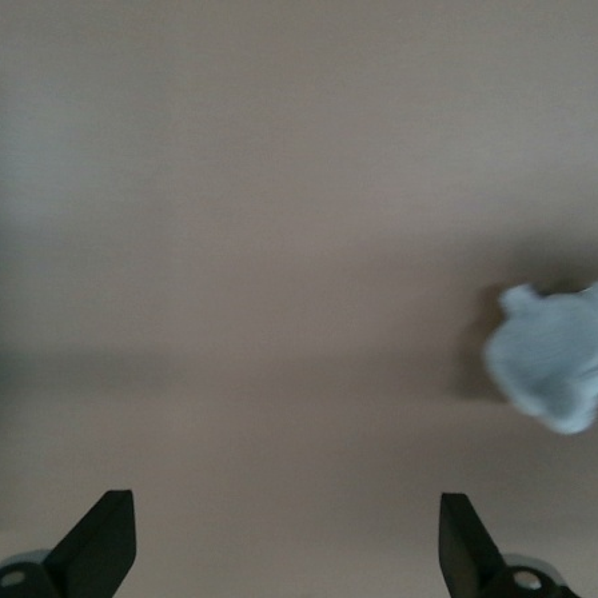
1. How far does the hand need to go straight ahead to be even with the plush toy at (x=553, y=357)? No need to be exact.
Close to 8 in.
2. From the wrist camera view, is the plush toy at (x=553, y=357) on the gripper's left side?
No.
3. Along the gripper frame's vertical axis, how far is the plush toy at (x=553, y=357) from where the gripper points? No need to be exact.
The gripper should go 1 in up.
